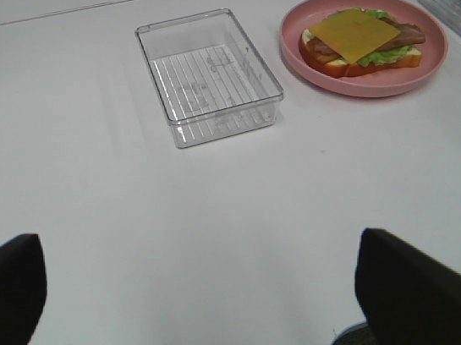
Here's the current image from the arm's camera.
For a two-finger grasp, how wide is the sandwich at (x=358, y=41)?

Roughly 16 centimeters.

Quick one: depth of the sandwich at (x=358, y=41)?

Roughly 53 centimeters.

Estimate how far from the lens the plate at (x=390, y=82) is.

Roughly 52 centimeters.

